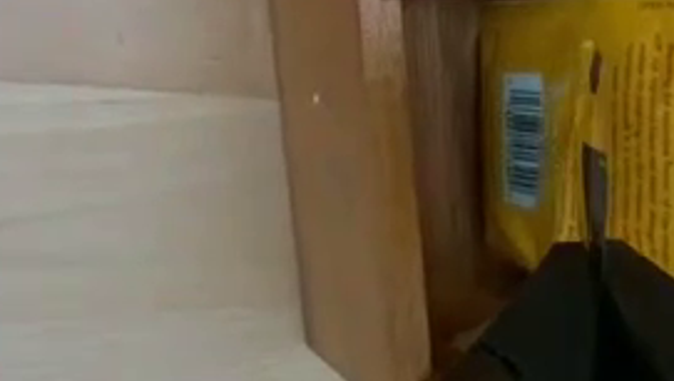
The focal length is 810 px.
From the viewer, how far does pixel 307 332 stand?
0.648 ft

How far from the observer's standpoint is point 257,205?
0.618 ft

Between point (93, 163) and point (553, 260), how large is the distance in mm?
109

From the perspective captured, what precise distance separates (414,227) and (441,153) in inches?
1.89

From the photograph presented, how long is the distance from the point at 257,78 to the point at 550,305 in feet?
0.377

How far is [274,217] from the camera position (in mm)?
190

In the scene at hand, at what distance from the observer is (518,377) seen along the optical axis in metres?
0.067

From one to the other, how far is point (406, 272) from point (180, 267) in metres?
0.055

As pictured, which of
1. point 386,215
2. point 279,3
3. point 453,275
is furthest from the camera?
point 453,275

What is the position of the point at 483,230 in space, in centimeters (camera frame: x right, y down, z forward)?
(3.7, 1.0, 20.2)

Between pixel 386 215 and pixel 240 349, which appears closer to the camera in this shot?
pixel 386 215

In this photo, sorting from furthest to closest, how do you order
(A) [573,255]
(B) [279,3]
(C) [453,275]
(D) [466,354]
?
(C) [453,275], (B) [279,3], (A) [573,255], (D) [466,354]

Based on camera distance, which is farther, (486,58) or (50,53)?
(486,58)

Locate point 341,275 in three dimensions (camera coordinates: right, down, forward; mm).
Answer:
(2, 17, 173)

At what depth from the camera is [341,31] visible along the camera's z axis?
0.152 metres

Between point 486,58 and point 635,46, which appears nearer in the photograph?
point 635,46

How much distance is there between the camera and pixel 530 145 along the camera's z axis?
17.9cm

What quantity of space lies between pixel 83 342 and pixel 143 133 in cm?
4.4

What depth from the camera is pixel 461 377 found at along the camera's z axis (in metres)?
0.068

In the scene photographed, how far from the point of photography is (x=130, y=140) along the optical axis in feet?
0.575

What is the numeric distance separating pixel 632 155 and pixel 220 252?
9.2 cm

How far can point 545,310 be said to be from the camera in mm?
80

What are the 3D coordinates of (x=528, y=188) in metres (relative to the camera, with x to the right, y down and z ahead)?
(0.044, 0.000, 0.181)
